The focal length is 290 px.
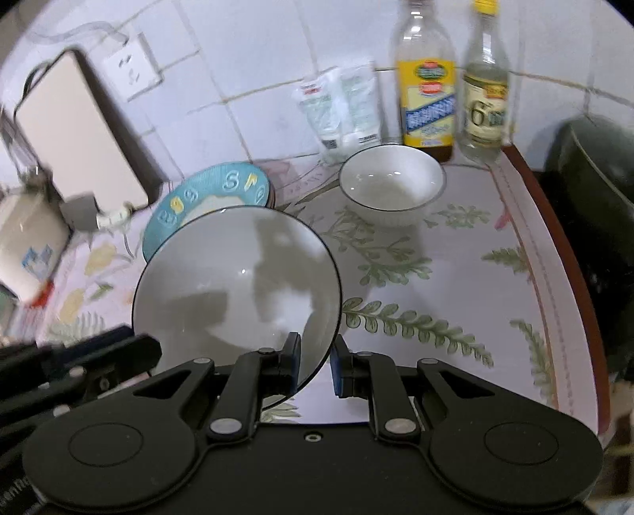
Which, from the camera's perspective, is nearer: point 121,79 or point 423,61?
point 423,61

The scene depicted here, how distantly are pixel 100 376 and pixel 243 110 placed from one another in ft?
1.407

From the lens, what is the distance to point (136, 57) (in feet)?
0.964

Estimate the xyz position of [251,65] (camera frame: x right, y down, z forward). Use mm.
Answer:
(-86, -296, 333)

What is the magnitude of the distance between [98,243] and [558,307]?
76.0cm

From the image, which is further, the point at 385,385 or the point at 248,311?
the point at 248,311

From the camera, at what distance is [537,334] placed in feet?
0.740

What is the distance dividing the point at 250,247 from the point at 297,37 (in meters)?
0.323

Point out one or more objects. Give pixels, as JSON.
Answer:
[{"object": "white appliance", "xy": [28, 246]}]

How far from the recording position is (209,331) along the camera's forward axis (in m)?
0.170

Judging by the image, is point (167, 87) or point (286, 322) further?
point (167, 87)

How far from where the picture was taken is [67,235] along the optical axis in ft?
1.796

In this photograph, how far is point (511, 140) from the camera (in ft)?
1.231

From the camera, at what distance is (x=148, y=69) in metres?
0.316

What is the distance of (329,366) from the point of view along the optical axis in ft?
0.869

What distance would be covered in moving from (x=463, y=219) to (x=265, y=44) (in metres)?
0.349

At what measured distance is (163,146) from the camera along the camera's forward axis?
1.491 ft

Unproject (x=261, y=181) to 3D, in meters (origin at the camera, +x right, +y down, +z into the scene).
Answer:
(-0.069, -0.125, 0.379)
